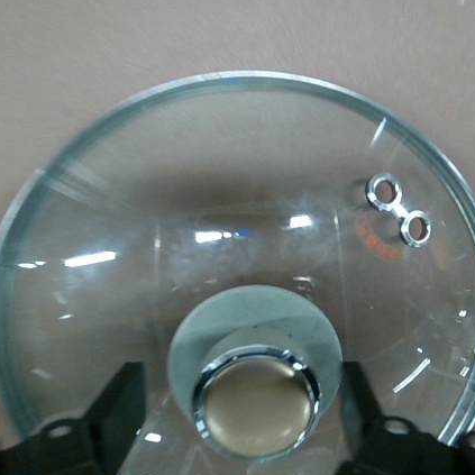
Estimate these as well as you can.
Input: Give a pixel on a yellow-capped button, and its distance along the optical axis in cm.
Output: I'd need a view that shows the yellow-capped button, and this one doesn't.
Input: Can you see the lid? Answer yes or no.
Output: yes
Input: Point to the knob.
Output: (255, 399)
